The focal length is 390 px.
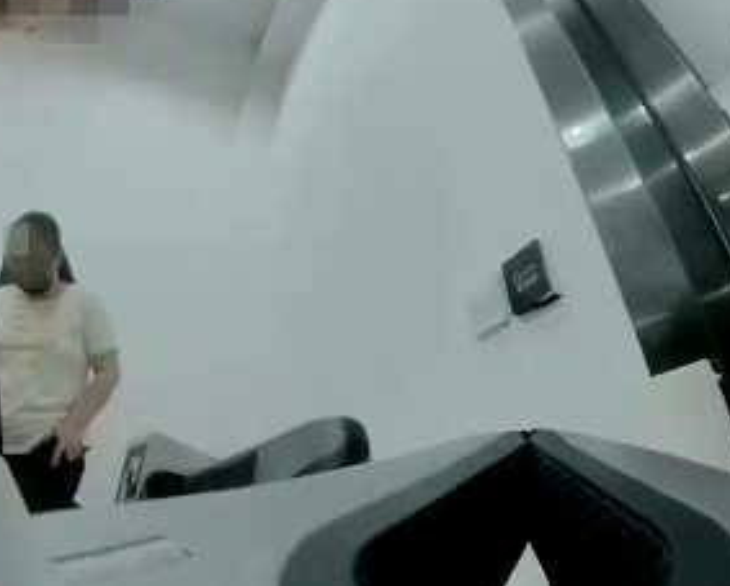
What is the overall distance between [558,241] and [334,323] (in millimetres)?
985

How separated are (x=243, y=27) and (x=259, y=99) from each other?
99.6 centimetres

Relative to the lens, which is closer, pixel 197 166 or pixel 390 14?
pixel 390 14

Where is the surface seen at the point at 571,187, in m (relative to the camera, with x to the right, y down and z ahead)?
(0.276, -0.147, 0.473)

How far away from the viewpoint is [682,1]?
16.86 inches

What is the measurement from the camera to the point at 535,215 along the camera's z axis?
0.540 meters

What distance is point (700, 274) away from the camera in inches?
11.05

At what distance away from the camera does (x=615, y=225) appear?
0.354m

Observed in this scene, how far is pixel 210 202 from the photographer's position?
396.3 centimetres

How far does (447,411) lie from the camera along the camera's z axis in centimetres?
72.4

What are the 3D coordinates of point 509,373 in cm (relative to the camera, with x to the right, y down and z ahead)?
(21.2, 12.8, 57.1)

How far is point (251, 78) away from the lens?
467.5 cm

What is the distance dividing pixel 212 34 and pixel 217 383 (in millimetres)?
4105

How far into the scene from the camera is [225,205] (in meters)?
3.990

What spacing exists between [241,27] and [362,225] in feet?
15.528

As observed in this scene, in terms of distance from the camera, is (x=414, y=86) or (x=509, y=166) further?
(x=414, y=86)
